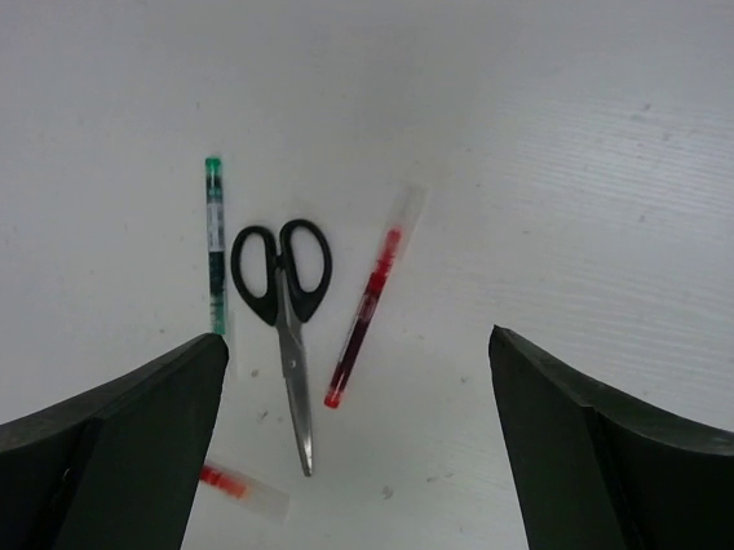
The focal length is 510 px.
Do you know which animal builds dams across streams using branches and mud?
The beaver
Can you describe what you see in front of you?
I see a pair of scissors with black handles, a green pen and two red pens on a pale surface, with my dark gripper fingers at the bottom corners.
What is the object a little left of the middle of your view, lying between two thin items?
A pair of scissors
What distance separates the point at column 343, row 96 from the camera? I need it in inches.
around 12.0 in
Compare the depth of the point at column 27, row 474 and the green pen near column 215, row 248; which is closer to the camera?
the point at column 27, row 474
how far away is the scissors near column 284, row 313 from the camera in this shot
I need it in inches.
around 12.3 in
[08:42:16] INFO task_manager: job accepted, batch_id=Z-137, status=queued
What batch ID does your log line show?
Z-137
